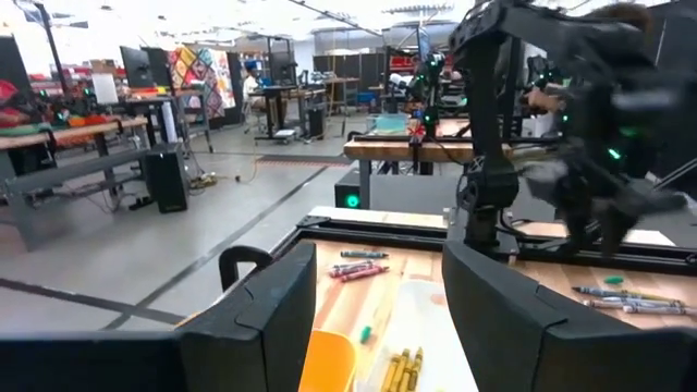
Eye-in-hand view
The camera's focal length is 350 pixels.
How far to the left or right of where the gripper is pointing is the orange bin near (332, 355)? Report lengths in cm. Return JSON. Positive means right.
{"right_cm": -3.0}

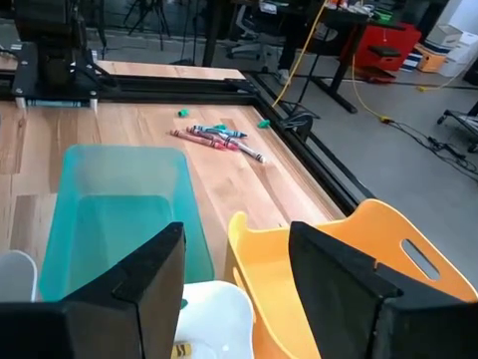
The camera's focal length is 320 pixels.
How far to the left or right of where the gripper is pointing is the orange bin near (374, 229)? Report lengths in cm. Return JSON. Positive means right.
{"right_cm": 17.0}

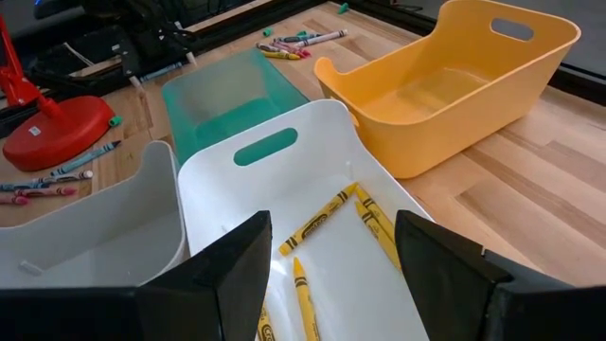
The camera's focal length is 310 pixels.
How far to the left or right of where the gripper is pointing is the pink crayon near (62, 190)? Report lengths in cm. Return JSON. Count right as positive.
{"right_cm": -31.0}

